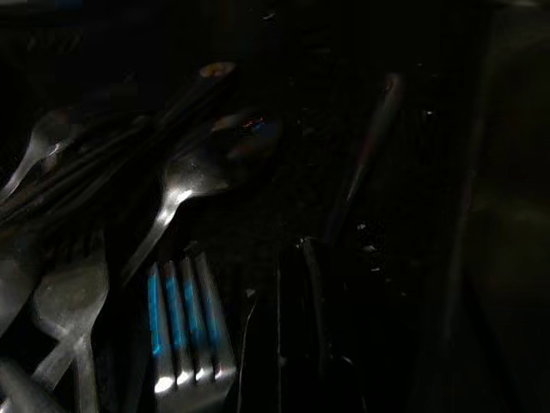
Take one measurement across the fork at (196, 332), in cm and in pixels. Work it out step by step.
Physical span ~ 1.9 cm
Endpoints: (151, 336), (227, 330)
Apparent span = sqrt((227 - 151)**2 + (336 - 330)**2) = 76 px
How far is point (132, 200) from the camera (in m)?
0.121
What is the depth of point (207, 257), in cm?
10.7
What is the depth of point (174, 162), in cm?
12.4
